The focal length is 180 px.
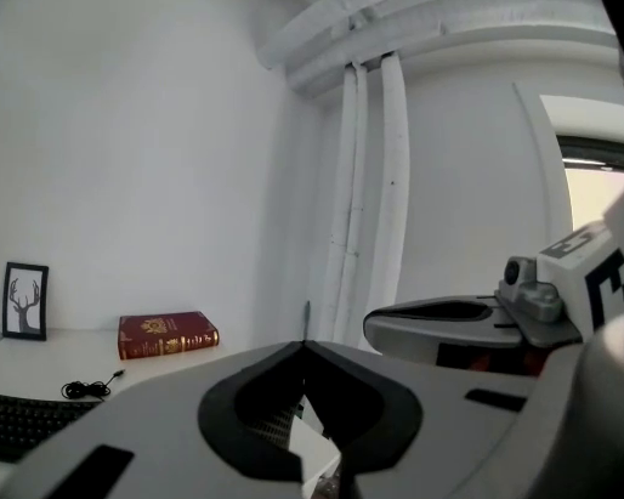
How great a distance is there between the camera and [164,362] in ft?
1.066

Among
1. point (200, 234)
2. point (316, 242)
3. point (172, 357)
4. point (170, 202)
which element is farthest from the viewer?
point (316, 242)

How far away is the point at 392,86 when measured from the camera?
0.545m

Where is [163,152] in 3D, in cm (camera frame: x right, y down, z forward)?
(-47.9, -31.9, 44.5)

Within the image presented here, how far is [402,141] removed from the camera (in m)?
0.531

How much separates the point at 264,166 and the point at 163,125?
0.427 m

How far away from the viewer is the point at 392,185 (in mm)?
530

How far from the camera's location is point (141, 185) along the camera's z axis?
1.350ft

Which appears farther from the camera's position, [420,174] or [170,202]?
[420,174]

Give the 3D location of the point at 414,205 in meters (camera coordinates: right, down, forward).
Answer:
(0.423, -0.178, 0.697)

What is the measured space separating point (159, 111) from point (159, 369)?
77.4 cm

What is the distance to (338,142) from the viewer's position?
0.936 metres

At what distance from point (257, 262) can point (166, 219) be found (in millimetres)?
395

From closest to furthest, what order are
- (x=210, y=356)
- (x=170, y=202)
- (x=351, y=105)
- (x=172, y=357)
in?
(x=172, y=357) < (x=210, y=356) < (x=170, y=202) < (x=351, y=105)

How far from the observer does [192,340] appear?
16.06 inches

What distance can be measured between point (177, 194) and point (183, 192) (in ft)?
0.074

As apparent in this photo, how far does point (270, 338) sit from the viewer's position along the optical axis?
83.1cm

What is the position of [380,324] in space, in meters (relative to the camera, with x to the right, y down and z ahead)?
(0.049, 0.053, 0.122)

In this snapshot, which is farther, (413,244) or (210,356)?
(413,244)

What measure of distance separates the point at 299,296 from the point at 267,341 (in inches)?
11.08

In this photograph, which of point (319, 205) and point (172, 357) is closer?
point (172, 357)

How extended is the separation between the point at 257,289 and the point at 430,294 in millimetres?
701

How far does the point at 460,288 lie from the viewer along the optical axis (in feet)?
1.861
